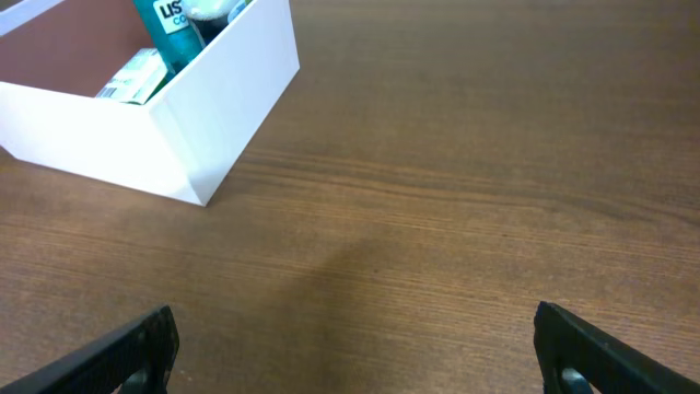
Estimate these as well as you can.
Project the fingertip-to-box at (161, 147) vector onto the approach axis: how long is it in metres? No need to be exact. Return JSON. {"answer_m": 0.14}
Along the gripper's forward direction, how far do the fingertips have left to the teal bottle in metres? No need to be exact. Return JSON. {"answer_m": 0.24}
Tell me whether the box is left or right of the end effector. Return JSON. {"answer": "left"}
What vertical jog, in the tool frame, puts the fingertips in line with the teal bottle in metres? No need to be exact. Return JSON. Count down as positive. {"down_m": -0.07}
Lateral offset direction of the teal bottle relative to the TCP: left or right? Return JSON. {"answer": "left"}
